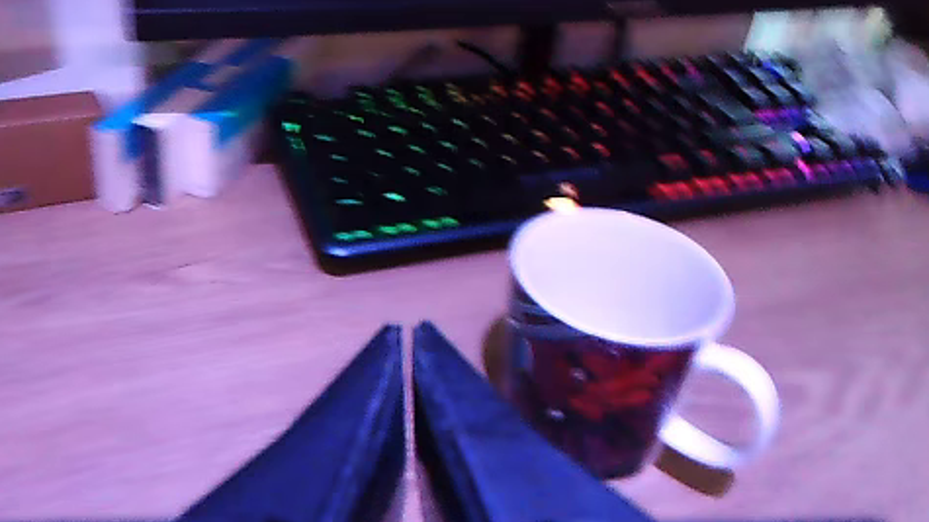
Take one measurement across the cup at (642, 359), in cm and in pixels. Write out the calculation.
Actual span ≈ 9.8 cm
Edges: (642, 217), (642, 466)
Span in the image = 466 - 217 = 249 px
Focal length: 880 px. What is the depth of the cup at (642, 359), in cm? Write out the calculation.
Depth = focal length * actual span / span in the image = 880 * 9.8 / 249 = 34.6 cm
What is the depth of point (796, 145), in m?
0.527
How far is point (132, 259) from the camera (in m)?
0.451
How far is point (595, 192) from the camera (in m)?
0.482
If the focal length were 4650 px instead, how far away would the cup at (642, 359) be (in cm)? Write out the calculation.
Depth = focal length * actual span / span in the image = 4650 * 9.8 / 249 = 183.0 cm
